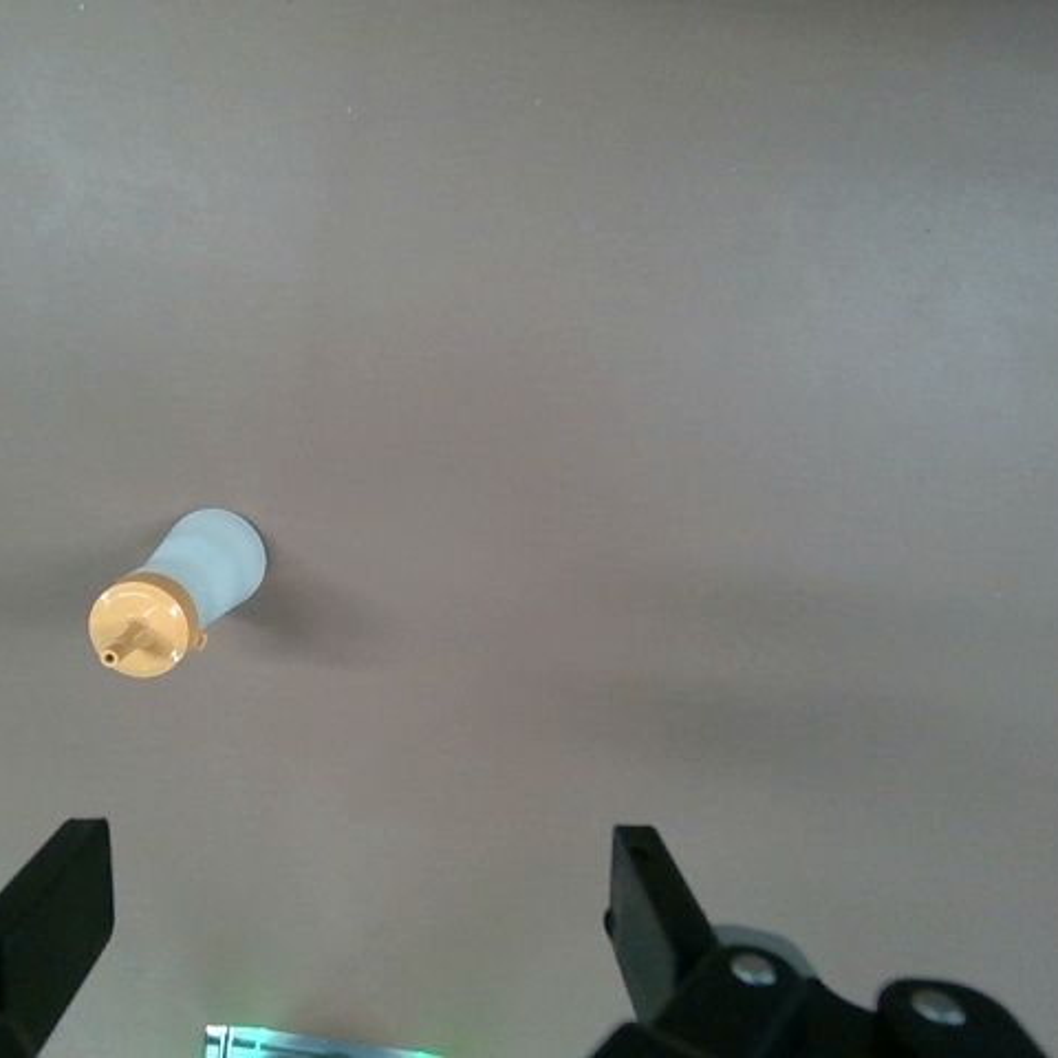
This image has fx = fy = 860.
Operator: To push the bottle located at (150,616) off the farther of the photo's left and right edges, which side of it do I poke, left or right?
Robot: Left.
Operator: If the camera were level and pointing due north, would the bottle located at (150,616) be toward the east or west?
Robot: West.
